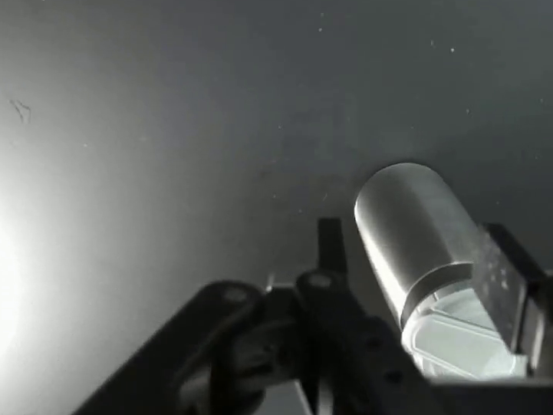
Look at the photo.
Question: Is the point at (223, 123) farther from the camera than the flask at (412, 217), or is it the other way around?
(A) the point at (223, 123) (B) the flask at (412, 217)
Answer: (A) the point at (223, 123)

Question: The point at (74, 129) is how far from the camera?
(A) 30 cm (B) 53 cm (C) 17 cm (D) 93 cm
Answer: (B) 53 cm

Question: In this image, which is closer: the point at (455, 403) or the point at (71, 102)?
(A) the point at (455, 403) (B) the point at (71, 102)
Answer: (A) the point at (455, 403)

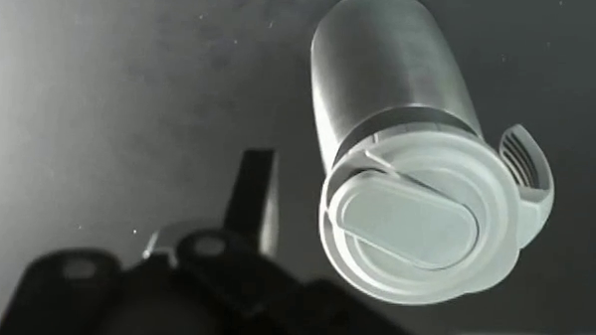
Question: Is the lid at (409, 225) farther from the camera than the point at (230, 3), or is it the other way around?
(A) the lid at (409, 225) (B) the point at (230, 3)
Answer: (B) the point at (230, 3)

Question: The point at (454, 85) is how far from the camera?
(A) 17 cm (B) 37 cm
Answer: (B) 37 cm

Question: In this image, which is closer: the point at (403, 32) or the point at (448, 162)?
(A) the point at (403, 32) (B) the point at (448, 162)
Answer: (B) the point at (448, 162)

